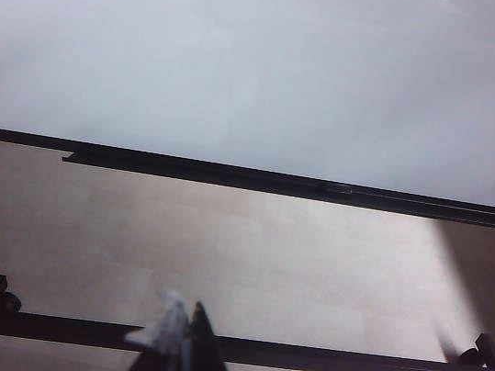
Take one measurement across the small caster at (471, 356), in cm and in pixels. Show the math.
True span ≈ 6.2 cm
Endpoints: (459, 356), (482, 356)
Apparent span = 482 - 459 = 23 px
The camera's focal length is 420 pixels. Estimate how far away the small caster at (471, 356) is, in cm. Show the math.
Depth = focal length × true span / apparent span = 420 × 6.2 / 23 = 113.2 cm
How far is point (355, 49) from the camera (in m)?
0.43
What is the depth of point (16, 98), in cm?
50.6
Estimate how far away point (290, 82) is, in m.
0.46
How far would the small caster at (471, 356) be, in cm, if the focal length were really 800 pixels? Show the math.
Depth = focal length × true span / apparent span = 800 × 6.2 / 23 = 215.7 cm
